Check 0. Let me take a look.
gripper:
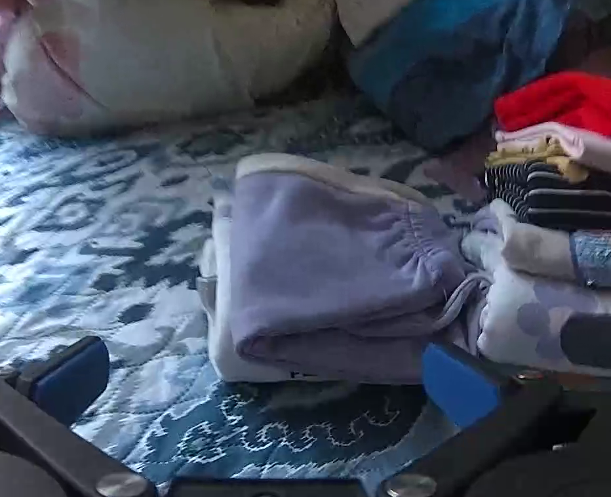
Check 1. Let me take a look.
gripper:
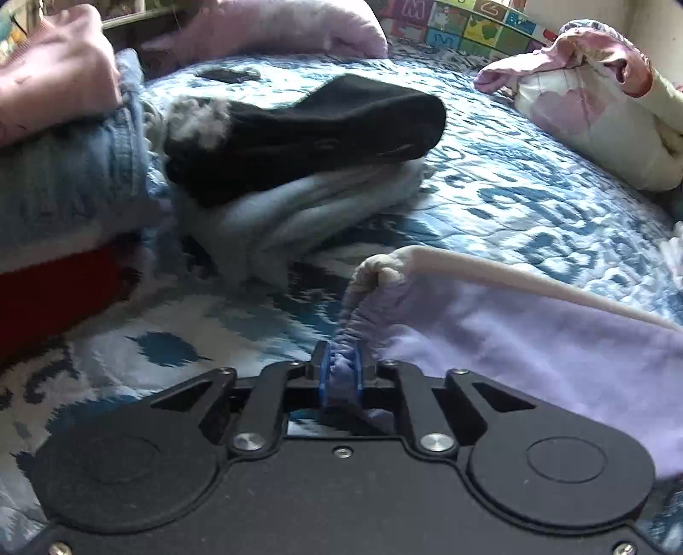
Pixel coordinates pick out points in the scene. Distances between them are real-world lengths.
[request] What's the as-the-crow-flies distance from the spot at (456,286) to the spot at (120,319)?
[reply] roughly 0.225 m
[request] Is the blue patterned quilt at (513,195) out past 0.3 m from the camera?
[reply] Yes.
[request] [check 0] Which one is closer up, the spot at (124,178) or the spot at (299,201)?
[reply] The spot at (299,201) is nearer the lens.
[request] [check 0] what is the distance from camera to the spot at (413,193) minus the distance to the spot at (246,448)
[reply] Estimated 0.134 m.
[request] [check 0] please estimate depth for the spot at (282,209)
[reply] Maybe 0.343 m.
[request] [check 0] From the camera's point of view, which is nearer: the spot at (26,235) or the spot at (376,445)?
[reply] The nearer one is the spot at (376,445).
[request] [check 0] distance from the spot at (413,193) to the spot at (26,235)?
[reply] ~0.419 m
